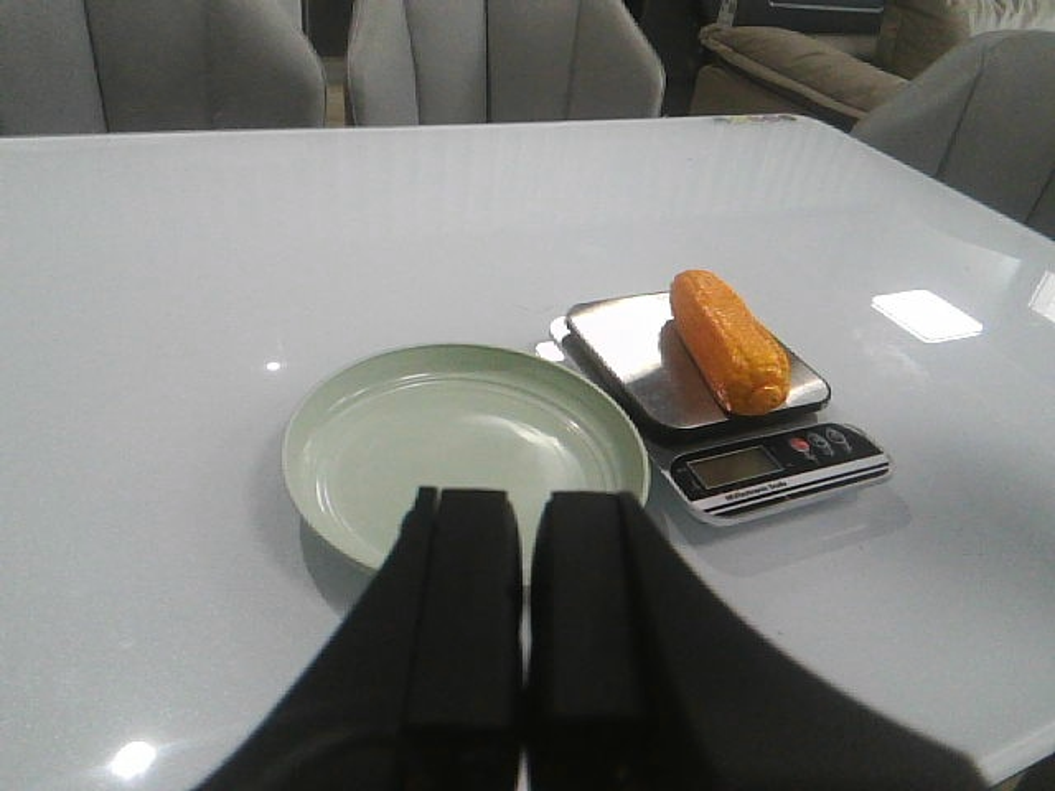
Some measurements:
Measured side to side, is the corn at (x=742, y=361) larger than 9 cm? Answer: No.
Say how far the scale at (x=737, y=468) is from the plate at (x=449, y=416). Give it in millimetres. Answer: ~172 mm
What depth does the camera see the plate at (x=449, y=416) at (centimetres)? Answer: The depth is 49.2 cm.
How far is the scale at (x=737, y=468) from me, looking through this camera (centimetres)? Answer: The scale at (x=737, y=468) sits about 46.0 cm away.
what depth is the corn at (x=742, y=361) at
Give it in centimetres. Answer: The camera is 46.2 cm from the corn at (x=742, y=361).
